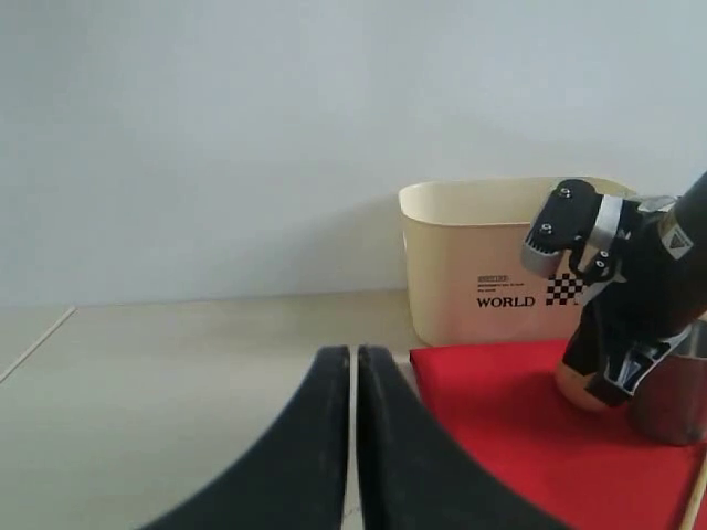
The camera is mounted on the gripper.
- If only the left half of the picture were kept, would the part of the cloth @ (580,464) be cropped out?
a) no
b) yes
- b
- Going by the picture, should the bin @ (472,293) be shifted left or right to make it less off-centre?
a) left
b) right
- a
